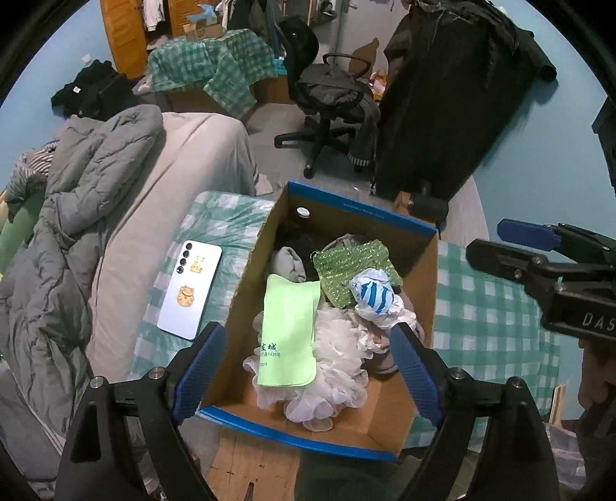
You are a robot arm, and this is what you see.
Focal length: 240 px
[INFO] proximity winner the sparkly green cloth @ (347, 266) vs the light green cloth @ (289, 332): the light green cloth
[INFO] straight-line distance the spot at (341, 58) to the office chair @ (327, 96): 69 inches
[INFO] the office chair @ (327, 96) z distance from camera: 35 inches
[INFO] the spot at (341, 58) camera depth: 72 inches
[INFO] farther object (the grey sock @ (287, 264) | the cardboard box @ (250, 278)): the grey sock
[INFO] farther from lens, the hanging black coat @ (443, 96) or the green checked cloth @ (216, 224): the hanging black coat
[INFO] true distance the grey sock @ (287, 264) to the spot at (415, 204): 41 inches
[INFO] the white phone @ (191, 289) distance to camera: 13 inches
